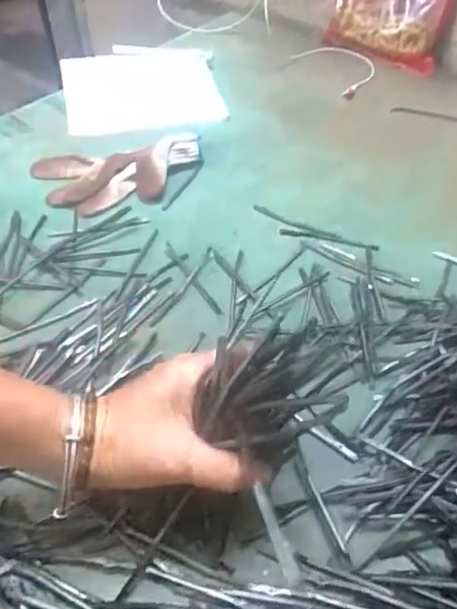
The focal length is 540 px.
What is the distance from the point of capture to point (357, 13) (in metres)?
0.781

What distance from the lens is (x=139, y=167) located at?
1.892 ft

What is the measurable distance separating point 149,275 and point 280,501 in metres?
0.232

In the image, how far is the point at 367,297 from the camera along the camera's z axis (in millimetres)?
476

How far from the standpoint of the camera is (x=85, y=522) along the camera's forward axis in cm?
34.7

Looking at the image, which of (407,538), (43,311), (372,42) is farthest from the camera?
(372,42)

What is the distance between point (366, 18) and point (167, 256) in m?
0.540

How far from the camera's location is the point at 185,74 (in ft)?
2.591

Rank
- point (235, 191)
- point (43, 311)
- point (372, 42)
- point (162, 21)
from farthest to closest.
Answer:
point (162, 21) → point (372, 42) → point (235, 191) → point (43, 311)

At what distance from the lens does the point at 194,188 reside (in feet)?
1.919

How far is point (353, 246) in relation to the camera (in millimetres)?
518

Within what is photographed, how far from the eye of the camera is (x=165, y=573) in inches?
12.94

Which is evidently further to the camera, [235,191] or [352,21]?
[352,21]

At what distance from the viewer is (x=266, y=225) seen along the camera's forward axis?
54.3cm

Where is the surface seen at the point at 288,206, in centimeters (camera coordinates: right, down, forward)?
(6.3, -10.3, 56.3)

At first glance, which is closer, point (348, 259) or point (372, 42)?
point (348, 259)

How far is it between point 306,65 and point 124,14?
0.619 m

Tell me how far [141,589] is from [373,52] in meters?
0.772

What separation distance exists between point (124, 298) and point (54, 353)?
0.077 meters

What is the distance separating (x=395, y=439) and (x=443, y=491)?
50 millimetres

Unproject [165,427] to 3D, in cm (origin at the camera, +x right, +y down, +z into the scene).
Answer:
(-3.4, 6.6, 30.0)

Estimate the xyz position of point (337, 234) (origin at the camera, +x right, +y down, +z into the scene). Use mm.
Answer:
(108, -69, 528)

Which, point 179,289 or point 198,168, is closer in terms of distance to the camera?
point 179,289
